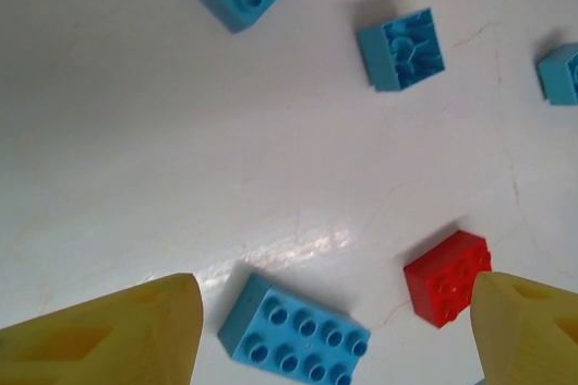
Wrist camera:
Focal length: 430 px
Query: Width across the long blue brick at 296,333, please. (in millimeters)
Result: 32 millimeters.
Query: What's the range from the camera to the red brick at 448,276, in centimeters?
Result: 22.9 centimeters.
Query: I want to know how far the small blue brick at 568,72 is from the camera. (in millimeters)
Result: 266 millimeters.
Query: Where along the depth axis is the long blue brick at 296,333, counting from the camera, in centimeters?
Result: 18.4 centimeters.
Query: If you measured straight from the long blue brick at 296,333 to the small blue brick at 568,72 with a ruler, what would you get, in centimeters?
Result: 22.2 centimeters.
